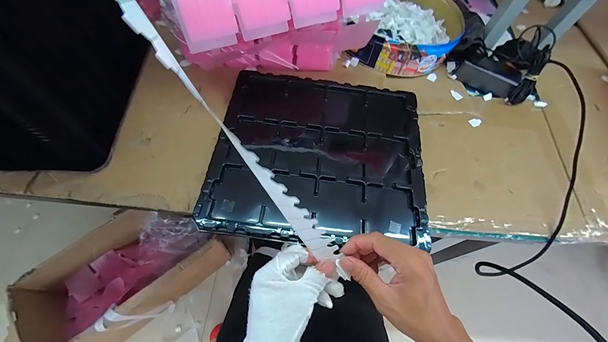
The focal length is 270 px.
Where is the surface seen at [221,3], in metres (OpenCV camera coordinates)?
(-0.121, -0.245, 0.391)

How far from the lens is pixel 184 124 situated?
0.512 m

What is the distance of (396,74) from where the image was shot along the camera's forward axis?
0.604 m

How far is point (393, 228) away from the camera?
1.418 feet

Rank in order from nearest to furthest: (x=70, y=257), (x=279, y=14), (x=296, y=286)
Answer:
1. (x=296, y=286)
2. (x=279, y=14)
3. (x=70, y=257)

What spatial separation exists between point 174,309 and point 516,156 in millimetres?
1119

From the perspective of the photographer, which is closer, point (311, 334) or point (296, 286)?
point (296, 286)

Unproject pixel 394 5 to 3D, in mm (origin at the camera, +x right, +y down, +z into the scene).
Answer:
(233, -427, 692)

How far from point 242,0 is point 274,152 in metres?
0.238

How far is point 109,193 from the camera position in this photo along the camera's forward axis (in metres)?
0.434

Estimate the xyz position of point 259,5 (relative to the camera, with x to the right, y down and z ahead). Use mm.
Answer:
(-66, -246, 399)

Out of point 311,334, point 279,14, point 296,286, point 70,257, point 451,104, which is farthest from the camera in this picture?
point 70,257

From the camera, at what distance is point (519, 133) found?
0.562 meters

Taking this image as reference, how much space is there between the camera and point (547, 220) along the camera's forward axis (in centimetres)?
47.6

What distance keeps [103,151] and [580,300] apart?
180.5 cm

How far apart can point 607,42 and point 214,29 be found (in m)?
0.990

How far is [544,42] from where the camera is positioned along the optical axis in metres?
0.537

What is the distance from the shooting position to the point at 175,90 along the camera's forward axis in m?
0.533

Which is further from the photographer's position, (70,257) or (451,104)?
(70,257)

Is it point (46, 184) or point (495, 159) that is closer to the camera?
point (46, 184)

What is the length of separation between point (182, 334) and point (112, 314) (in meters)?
0.346

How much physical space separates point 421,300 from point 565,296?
1.455 metres

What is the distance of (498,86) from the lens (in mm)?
598
